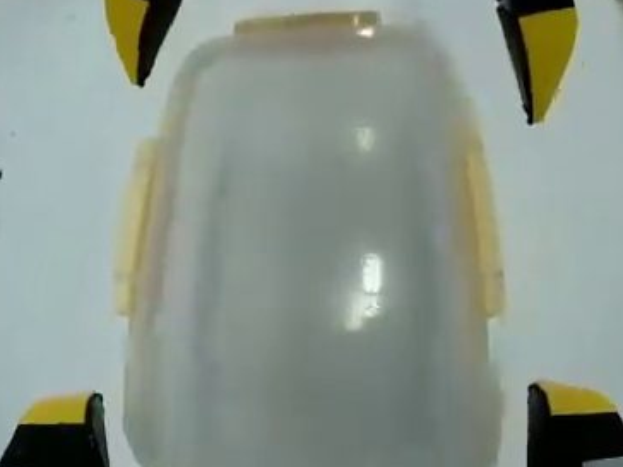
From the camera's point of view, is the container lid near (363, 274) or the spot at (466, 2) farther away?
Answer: spot at (466, 2)
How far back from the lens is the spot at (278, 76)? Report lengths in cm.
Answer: 21.4
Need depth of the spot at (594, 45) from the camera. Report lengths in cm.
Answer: 20.4
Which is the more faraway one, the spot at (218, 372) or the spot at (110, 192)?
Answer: spot at (110, 192)
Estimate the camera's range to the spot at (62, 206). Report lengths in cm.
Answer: 20.4
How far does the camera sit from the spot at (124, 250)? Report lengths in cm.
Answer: 18.8
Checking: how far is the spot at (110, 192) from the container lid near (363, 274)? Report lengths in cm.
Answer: 16.0
